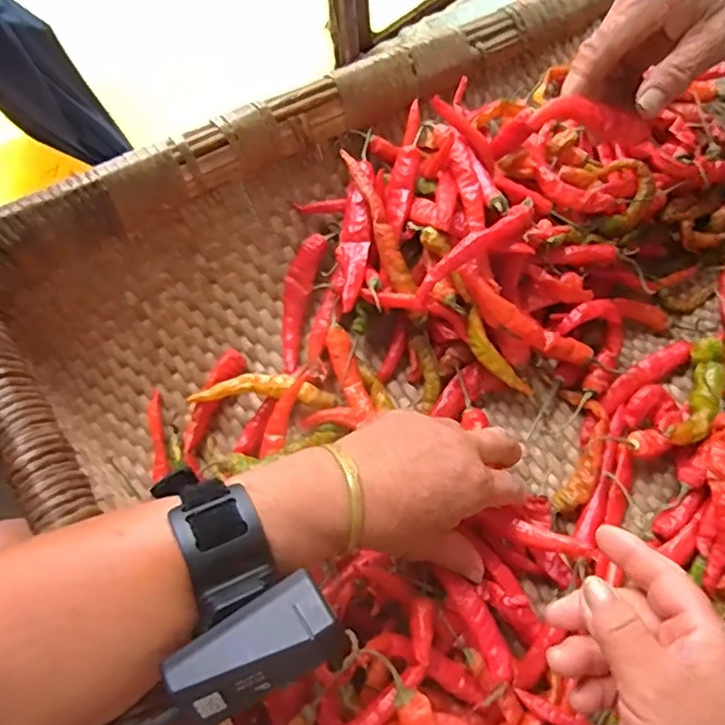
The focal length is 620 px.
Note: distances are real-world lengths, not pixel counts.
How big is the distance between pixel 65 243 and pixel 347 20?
0.717 metres

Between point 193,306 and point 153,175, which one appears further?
point 193,306

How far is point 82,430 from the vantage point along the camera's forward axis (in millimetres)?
424

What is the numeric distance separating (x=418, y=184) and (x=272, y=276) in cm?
12.6

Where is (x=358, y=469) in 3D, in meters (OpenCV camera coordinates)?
(-0.002, 0.052, 0.303)

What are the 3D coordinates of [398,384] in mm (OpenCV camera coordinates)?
(26, 16, 446)

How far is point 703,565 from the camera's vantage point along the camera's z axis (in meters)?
0.363

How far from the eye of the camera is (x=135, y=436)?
43.9 centimetres

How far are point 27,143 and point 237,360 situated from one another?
0.500 m

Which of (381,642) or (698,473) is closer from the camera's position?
(381,642)

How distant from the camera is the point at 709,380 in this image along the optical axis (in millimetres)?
403

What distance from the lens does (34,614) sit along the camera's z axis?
0.237 m

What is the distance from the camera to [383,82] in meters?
0.449

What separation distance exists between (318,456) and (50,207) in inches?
8.94

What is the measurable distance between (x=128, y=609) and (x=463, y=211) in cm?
29.3

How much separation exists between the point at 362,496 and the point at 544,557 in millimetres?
147

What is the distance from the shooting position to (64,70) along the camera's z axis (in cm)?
64.1

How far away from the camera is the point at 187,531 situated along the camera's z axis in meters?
0.270

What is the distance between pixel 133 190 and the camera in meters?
0.395

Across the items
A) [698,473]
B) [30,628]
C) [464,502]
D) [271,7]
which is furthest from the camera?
[271,7]

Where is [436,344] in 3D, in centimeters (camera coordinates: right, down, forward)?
(5.2, -1.3, 43.6)

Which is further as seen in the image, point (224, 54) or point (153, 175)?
point (224, 54)

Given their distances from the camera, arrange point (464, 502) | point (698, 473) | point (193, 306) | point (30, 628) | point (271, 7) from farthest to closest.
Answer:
1. point (271, 7)
2. point (193, 306)
3. point (698, 473)
4. point (464, 502)
5. point (30, 628)
